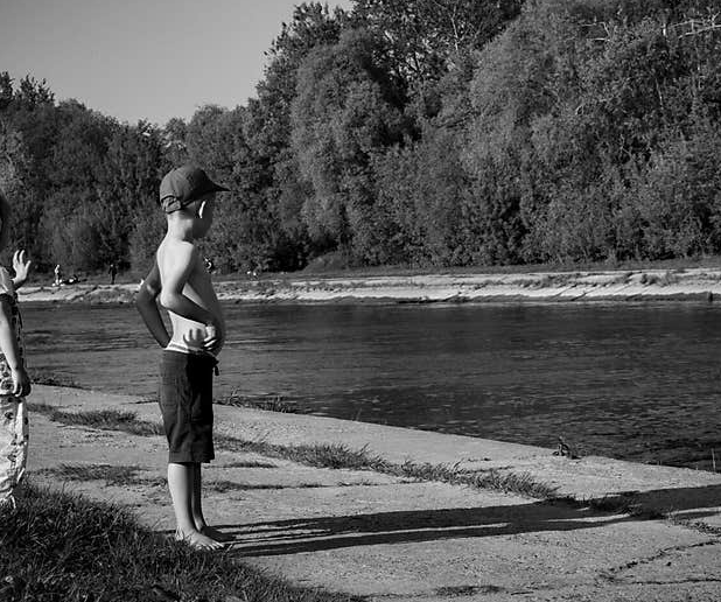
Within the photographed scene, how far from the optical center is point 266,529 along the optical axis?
22.3ft

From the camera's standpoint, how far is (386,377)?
19552 millimetres

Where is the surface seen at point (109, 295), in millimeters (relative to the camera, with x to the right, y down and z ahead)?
(-12517, -264, 63535)

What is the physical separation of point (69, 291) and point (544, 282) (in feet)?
107

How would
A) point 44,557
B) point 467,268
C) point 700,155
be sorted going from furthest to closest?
1. point 467,268
2. point 700,155
3. point 44,557

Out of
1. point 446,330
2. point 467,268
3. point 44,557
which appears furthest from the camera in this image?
point 467,268

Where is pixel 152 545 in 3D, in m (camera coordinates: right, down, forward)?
(-0.97, 1.13, 5.92)

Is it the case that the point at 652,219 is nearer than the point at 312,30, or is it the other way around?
the point at 652,219

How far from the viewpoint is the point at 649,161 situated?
47.5 metres

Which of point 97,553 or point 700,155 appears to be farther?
point 700,155

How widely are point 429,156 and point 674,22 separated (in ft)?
40.9

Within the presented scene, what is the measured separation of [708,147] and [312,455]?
38157 mm

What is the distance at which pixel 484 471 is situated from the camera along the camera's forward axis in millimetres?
8456

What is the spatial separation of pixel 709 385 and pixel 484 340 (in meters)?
10.2

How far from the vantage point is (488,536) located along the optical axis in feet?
21.3

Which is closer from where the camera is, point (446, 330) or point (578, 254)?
point (446, 330)

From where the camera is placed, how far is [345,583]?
5.56 metres

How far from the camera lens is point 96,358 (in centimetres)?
2560

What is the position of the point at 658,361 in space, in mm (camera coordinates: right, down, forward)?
(4660, 940, 19687)

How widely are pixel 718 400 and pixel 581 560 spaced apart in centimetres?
935

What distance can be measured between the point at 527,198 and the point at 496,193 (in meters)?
1.98

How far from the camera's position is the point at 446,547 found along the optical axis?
6221 mm

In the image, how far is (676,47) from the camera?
47.6 metres
